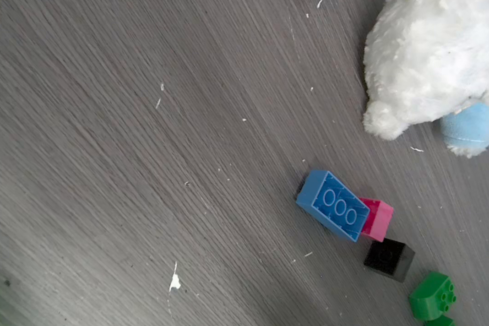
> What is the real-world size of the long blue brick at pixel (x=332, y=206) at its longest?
6.9 centimetres.
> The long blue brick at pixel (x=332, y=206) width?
3.8 centimetres.
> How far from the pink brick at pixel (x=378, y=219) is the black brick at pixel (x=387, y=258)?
5.6 centimetres.
